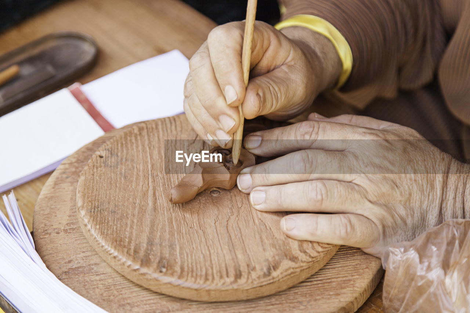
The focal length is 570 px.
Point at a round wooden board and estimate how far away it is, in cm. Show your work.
Pixel: (136, 298)
Edge pixels: (35, 232), (364, 300)
Size in the image = sqrt((364 - 35)^2 + (300 - 232)^2) = 336 px
Physical size: about 21.0 cm
Distance from the camera = focal length * physical size / size in the image = 570 * 21.0 / 336 = 35.6 cm
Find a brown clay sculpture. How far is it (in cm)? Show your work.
Pixel: (211, 175)
Edge pixels: (168, 199), (253, 155)
Size in the image = sqrt((253 - 168)^2 + (199 - 155)^2) = 96 px
Physical size: about 6.3 cm
Distance from the camera = focal length * physical size / size in the image = 570 * 6.3 / 96 = 37.4 cm
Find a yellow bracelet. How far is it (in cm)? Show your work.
Pixel: (327, 33)
Edge pixels: (295, 15), (352, 65)
Size in the image = sqrt((352 - 295)^2 + (65 - 15)^2) = 76 px
Physical size: about 6.2 cm
Distance from the camera = focal length * physical size / size in the image = 570 * 6.2 / 76 = 46.5 cm
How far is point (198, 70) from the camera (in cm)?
39.6
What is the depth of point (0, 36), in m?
0.592
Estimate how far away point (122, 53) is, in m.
0.583
